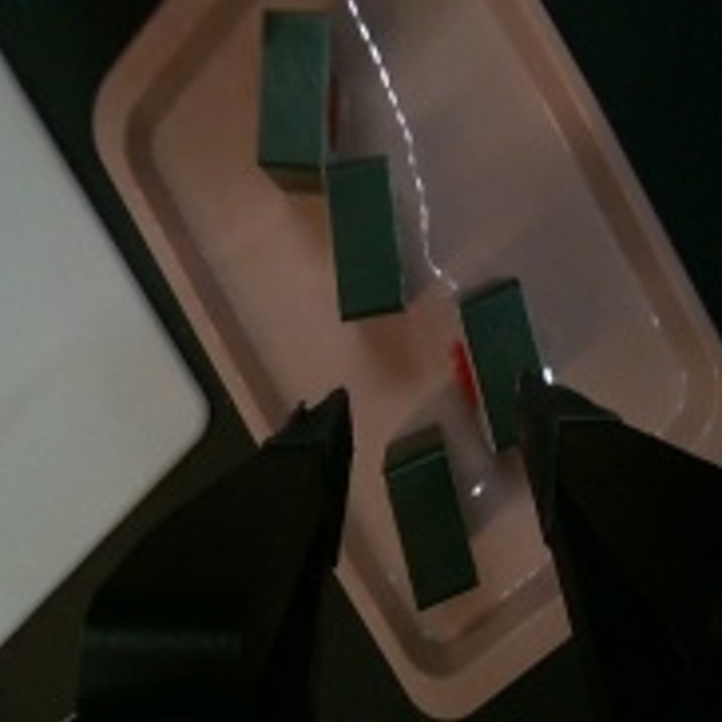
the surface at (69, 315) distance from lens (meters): 0.23
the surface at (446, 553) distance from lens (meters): 0.20
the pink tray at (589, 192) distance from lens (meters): 0.22
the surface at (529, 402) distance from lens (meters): 0.14
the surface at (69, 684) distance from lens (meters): 0.07
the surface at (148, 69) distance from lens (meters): 0.22
